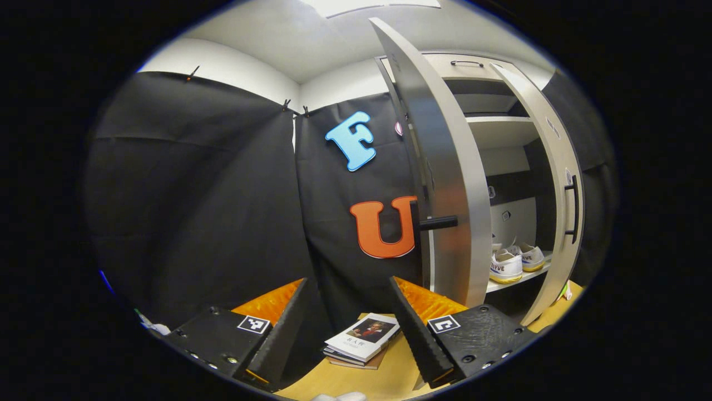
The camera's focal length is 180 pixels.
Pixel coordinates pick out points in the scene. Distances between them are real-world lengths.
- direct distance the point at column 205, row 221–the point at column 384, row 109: 103.3 cm
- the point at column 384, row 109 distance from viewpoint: 85.5 cm
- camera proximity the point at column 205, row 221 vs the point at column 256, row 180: The point at column 205, row 221
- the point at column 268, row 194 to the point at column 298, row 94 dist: 142.9 cm
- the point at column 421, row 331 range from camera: 6.2 cm
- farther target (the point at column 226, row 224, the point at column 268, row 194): The point at column 268, row 194
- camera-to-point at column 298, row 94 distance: 143.3 cm
